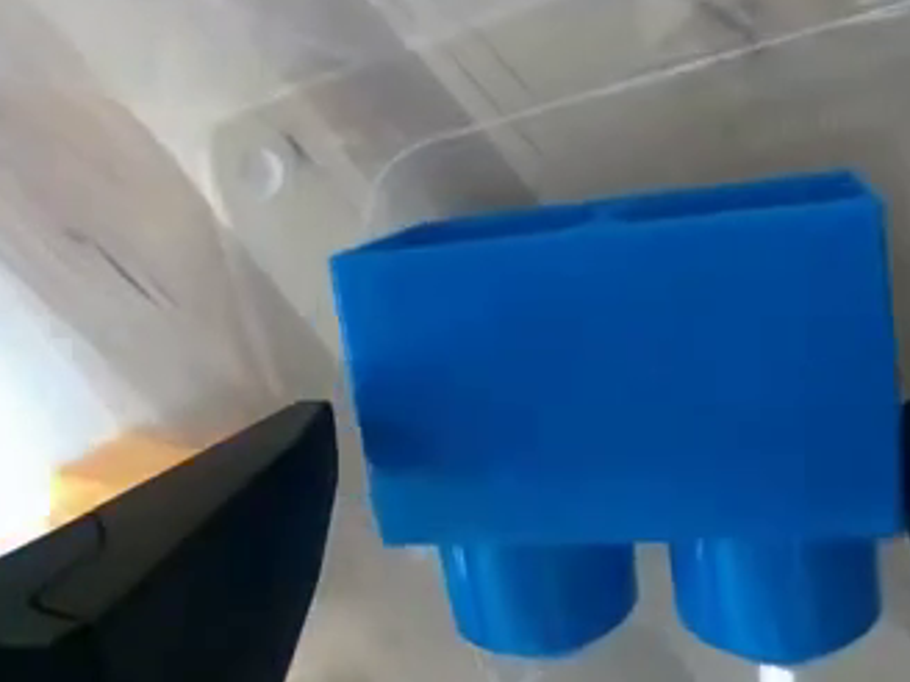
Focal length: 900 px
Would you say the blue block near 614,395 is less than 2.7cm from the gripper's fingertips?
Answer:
Yes.
